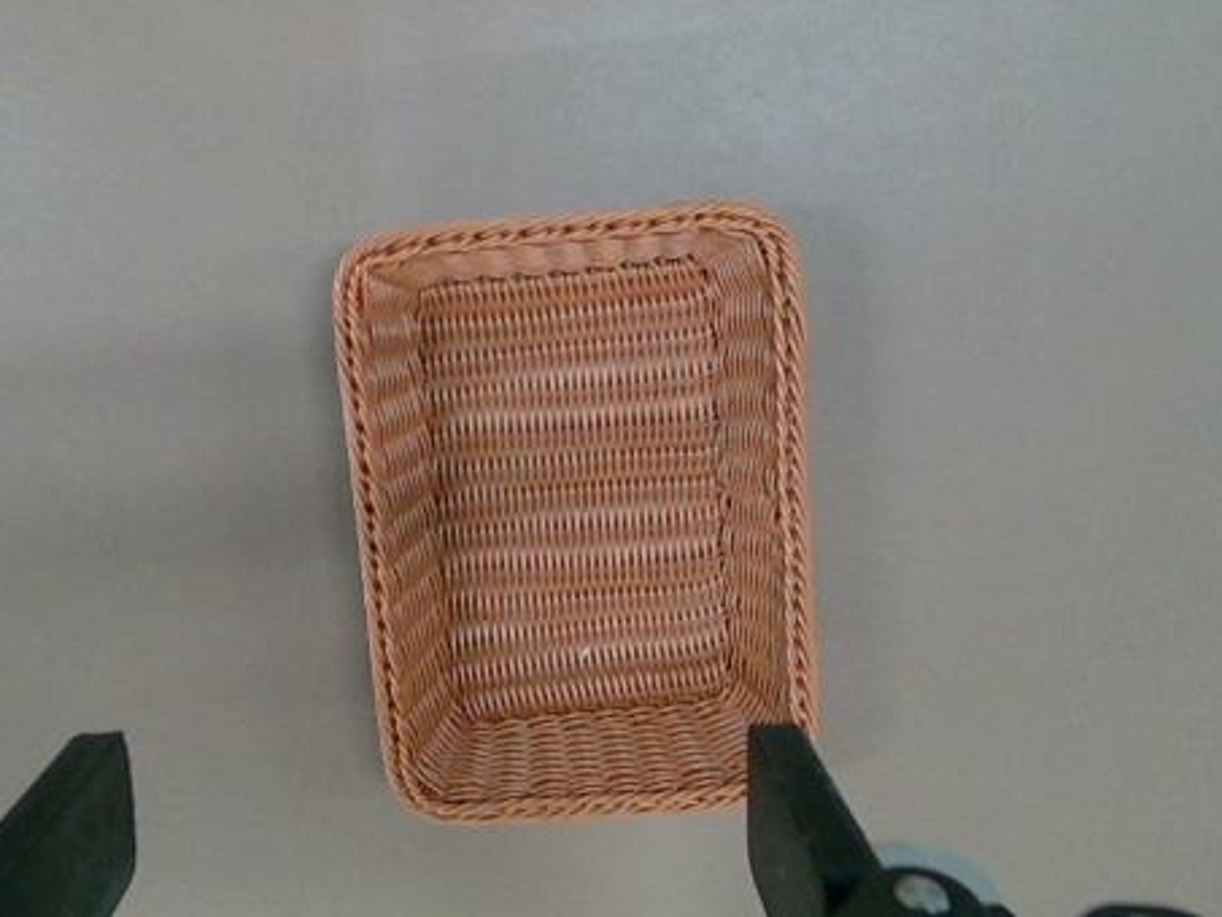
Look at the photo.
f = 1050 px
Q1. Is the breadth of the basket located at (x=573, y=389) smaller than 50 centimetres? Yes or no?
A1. yes

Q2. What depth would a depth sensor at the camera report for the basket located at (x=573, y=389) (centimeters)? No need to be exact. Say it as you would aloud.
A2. sixty-one centimetres

